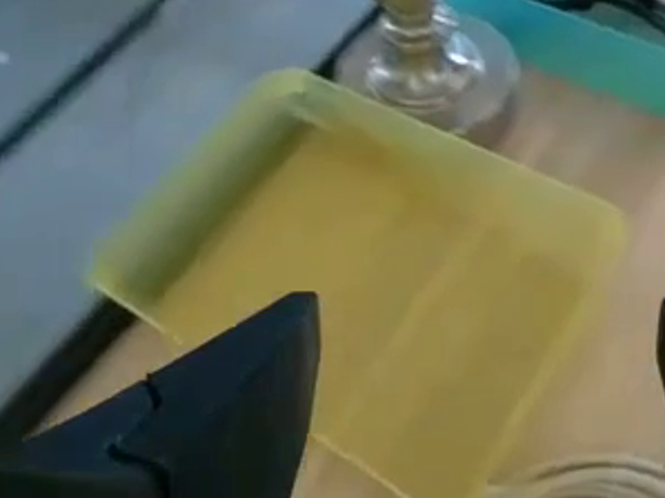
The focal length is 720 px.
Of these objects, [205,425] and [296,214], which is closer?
[205,425]

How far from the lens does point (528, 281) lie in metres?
0.436

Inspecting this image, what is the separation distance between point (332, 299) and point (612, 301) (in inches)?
6.77

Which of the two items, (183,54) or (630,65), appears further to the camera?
(183,54)

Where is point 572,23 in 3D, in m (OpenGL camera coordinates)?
(0.162, 0.153, -0.462)

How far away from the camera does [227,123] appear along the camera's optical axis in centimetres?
48.0

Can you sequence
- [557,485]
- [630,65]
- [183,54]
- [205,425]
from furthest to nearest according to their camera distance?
1. [183,54]
2. [630,65]
3. [557,485]
4. [205,425]

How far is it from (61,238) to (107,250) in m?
1.295

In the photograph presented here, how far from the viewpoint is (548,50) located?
497 mm

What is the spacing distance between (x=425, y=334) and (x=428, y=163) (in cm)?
11.1

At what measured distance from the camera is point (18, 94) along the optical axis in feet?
6.363

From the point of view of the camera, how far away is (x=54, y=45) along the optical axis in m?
2.019

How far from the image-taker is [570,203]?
394 millimetres

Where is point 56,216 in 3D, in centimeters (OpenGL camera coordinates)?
(-60.8, 7.6, -168.7)

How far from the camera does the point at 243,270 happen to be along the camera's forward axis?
485mm

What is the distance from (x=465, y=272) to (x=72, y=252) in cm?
133.4

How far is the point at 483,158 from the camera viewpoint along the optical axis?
41.6 cm

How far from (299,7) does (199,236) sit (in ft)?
5.030

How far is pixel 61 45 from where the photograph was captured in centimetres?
201.2

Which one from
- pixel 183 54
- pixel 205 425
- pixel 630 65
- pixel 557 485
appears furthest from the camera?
pixel 183 54

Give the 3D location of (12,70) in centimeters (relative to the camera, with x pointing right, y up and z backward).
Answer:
(-84.5, 48.1, -199.6)

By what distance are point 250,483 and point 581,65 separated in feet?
1.555

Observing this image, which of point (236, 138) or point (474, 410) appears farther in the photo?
point (236, 138)
